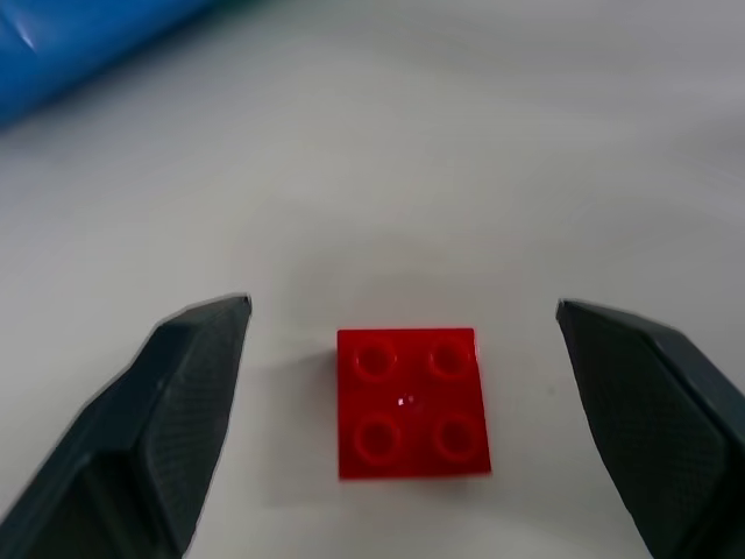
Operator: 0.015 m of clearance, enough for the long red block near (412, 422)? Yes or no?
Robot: no
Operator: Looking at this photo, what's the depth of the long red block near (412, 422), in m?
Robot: 0.098 m, roughly.
